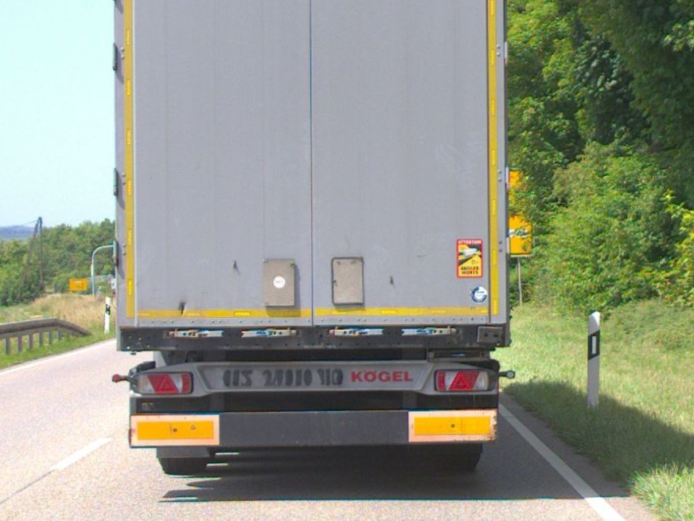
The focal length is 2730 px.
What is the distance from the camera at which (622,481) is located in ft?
64.1

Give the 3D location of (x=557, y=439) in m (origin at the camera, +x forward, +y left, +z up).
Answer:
(24.21, -1.87, -1.58)

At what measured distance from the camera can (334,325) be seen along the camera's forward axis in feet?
55.6

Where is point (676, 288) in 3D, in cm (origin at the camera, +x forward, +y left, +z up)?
(5845, -708, -60)

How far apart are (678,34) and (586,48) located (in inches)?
802

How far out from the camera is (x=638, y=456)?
20369 millimetres

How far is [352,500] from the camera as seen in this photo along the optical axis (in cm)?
1780

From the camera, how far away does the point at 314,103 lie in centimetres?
1698

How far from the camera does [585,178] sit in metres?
75.9

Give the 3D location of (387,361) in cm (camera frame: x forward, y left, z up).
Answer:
(2050, -31, -75)

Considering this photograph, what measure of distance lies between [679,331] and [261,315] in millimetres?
35102

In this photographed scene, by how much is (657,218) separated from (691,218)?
93.9 inches

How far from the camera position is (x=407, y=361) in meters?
20.6

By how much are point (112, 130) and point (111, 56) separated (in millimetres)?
464

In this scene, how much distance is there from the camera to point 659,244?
190 ft

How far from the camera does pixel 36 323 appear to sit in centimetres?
5647
